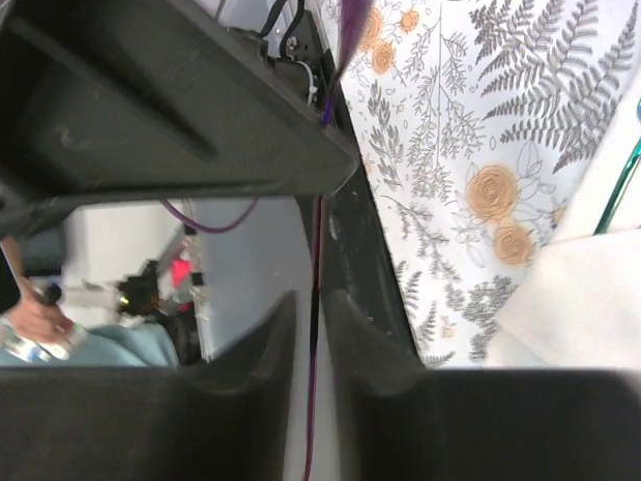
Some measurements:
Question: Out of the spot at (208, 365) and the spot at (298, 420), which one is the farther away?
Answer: spot at (298, 420)

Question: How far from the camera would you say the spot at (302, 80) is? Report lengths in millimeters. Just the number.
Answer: 448

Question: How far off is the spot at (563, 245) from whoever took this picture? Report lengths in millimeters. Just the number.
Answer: 229

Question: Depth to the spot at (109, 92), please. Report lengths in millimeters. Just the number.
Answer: 92

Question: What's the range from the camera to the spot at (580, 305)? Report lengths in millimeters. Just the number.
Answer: 219

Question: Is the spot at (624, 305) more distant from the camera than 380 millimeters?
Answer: no

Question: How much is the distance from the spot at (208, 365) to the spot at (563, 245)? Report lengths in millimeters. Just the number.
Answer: 219

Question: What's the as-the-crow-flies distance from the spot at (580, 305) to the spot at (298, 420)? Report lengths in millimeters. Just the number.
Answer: 408

